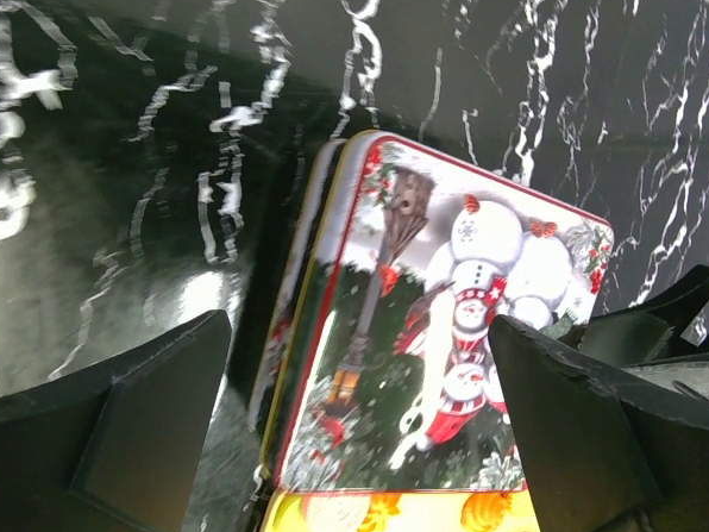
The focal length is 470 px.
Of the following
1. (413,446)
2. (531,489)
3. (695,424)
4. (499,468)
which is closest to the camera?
(695,424)

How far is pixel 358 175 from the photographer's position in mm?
191

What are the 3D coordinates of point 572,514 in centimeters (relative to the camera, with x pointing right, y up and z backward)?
(4.4, -5.0, -9.1)

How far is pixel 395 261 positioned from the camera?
204 millimetres

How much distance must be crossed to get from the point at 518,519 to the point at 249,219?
34.5 cm

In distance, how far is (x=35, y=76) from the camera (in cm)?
18.4

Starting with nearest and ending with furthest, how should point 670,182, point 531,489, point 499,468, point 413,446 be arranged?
point 531,489
point 413,446
point 499,468
point 670,182

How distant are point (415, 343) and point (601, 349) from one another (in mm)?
167

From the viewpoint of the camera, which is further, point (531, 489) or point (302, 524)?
point (302, 524)

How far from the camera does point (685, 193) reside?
410 mm

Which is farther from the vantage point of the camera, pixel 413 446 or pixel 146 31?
pixel 413 446

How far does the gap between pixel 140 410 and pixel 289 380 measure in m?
0.115

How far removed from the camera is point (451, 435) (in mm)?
239

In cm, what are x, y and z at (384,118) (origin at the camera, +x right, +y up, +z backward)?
(1.7, 8.2, -25.7)

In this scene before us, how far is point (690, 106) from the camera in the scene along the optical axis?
386 mm

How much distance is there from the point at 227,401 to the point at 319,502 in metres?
0.083

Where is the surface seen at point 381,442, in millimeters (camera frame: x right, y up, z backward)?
(13, -84, -222)

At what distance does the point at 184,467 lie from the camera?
0.379ft

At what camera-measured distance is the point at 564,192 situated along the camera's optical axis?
336 millimetres

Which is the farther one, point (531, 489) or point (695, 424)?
point (531, 489)

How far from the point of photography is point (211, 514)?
0.855 ft

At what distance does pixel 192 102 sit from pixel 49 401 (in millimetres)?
169

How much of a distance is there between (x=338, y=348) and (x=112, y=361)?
0.371 feet
